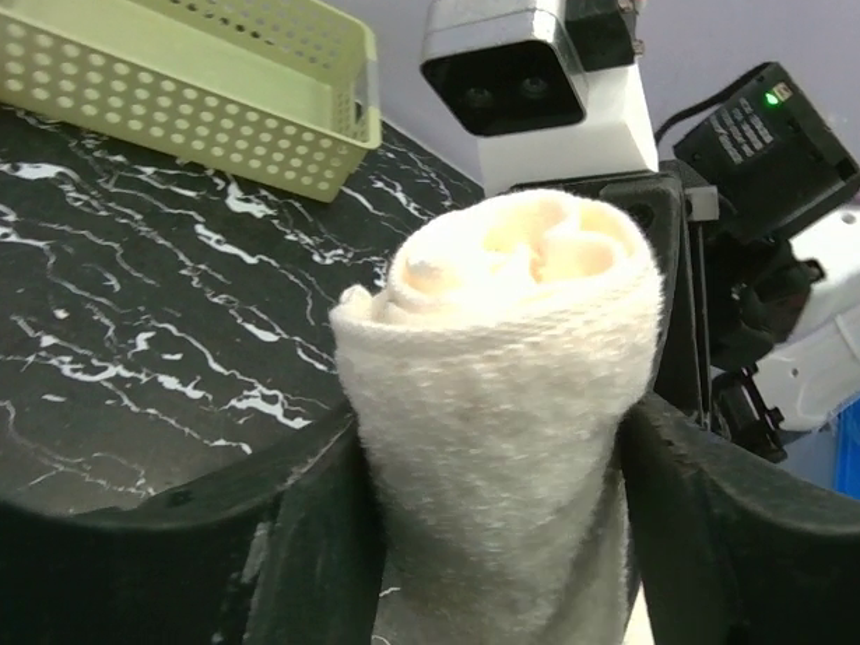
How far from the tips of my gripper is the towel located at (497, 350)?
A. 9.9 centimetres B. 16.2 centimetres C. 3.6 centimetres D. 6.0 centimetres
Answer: D
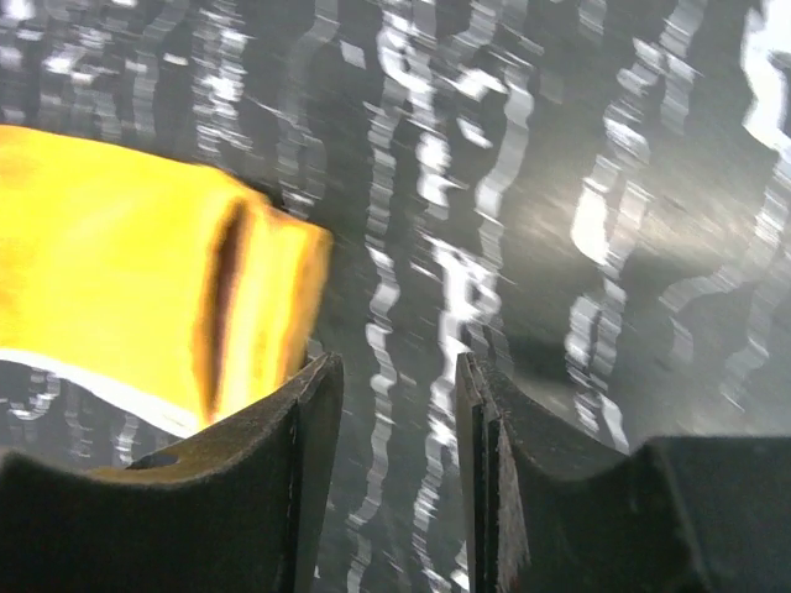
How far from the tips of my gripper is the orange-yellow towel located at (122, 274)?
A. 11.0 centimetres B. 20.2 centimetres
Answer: B
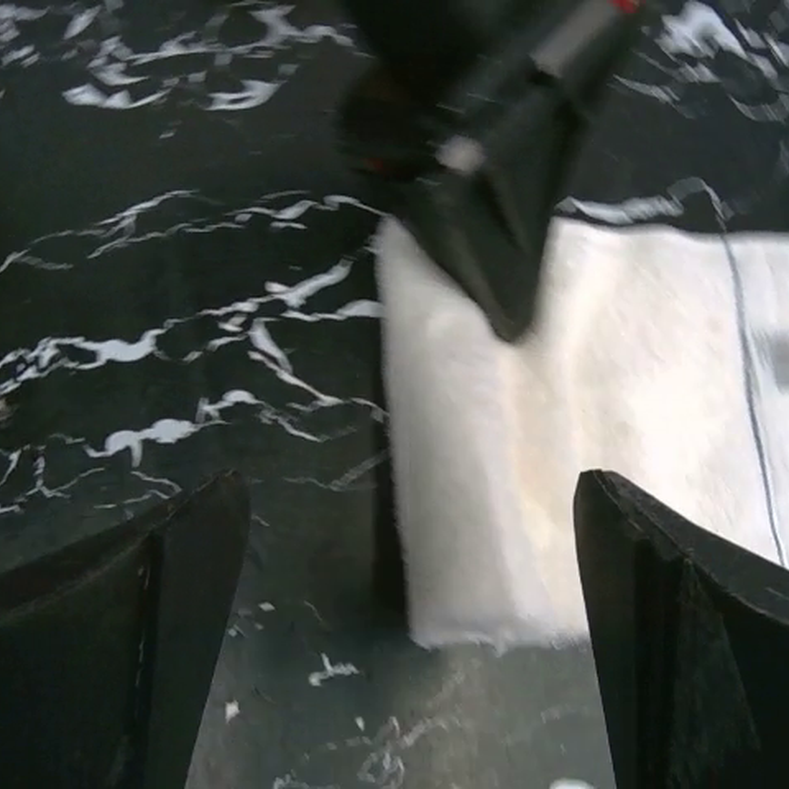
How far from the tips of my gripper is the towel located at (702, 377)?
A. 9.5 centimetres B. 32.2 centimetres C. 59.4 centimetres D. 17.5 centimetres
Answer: D
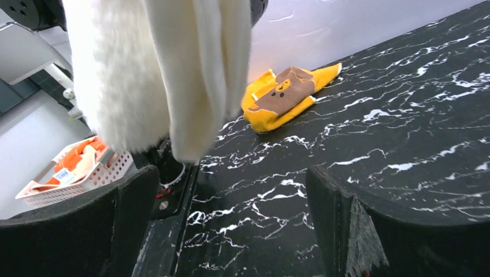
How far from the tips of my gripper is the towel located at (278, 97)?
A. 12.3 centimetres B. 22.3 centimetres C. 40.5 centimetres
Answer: C
